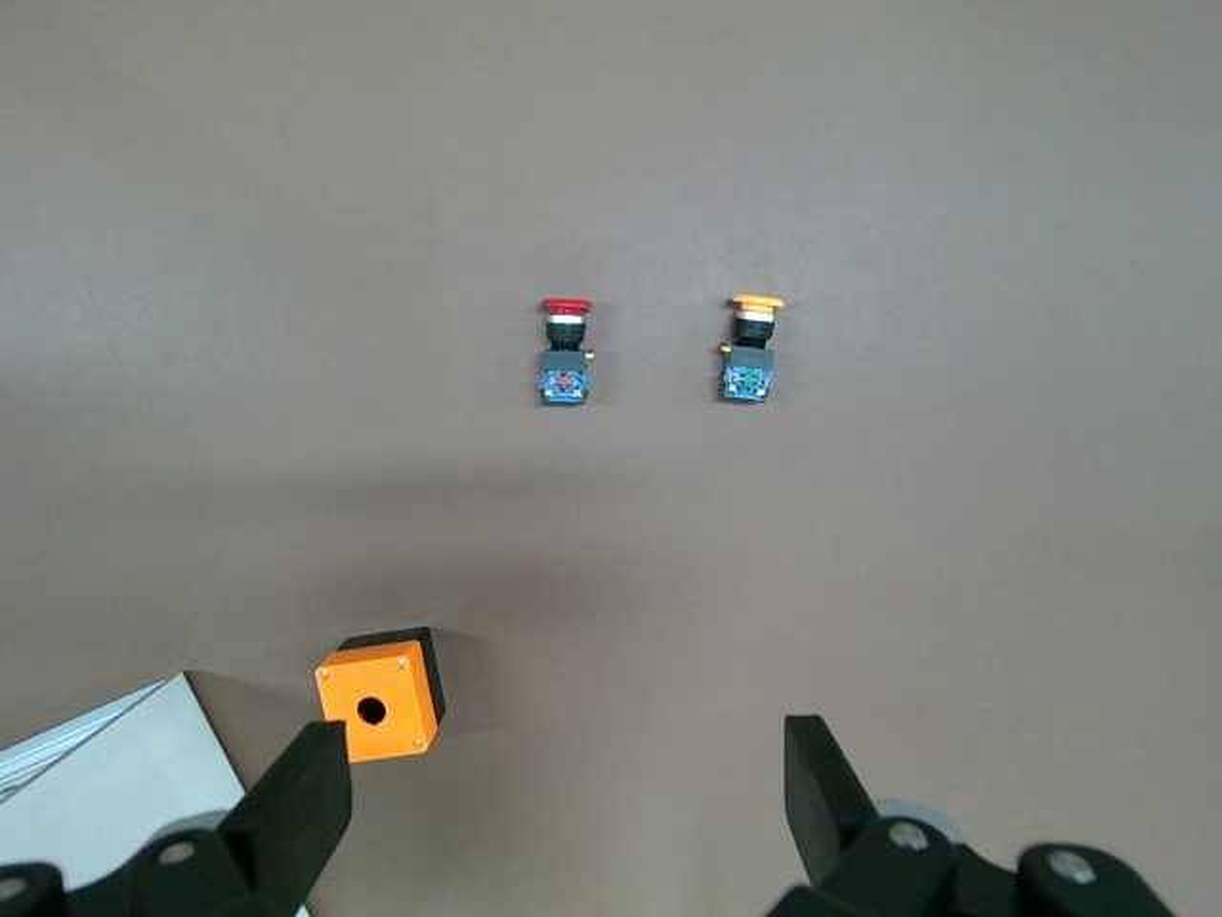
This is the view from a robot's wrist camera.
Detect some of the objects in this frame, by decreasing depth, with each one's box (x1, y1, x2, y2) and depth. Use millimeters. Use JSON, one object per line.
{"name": "small blue toy figure", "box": [538, 298, 596, 405], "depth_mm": 545}
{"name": "orange and black box", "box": [315, 627, 445, 762], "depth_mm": 545}
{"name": "small blue toy figure", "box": [720, 294, 785, 403], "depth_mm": 545}

